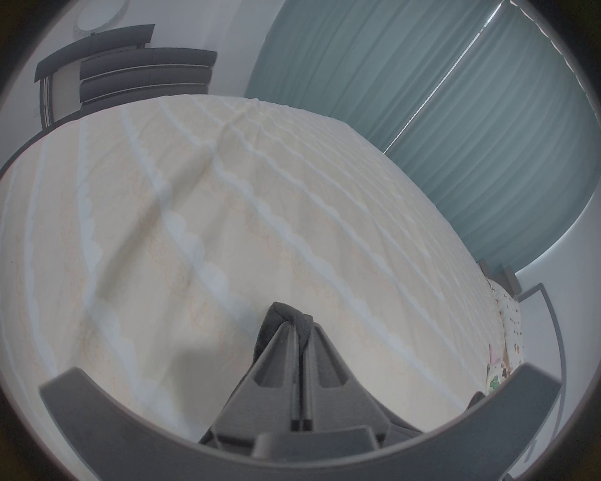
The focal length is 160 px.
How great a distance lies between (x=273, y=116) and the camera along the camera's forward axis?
13.94 inches

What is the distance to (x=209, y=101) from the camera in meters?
0.265

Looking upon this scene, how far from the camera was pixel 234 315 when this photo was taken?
9.5 centimetres

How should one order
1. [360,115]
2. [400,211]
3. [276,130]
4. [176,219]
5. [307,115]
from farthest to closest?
[360,115]
[307,115]
[400,211]
[276,130]
[176,219]

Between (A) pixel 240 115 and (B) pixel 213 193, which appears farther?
(A) pixel 240 115

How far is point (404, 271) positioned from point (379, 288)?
8.0cm

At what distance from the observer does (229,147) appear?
19.0 cm

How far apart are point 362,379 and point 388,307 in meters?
0.084

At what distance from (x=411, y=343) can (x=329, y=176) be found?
10.70 inches

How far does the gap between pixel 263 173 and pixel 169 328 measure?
0.180 meters

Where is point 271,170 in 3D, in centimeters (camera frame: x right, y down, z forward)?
(-3.6, -9.2, 20.2)

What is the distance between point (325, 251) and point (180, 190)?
0.150 metres

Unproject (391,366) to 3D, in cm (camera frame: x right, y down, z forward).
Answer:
(9.0, 12.2, 12.0)

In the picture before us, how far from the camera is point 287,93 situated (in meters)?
1.256

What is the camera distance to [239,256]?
11.9 centimetres

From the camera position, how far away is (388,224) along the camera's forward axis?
27.4 centimetres

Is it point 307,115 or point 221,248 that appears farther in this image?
point 307,115

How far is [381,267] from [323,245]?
0.295 ft

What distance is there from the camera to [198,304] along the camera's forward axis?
88mm

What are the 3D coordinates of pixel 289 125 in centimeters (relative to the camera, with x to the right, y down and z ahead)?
(-2.5, -28.9, 35.6)

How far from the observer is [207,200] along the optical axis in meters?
0.132

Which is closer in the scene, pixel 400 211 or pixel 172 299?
pixel 172 299

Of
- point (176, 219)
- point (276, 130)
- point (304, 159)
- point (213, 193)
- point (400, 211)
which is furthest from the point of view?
point (400, 211)
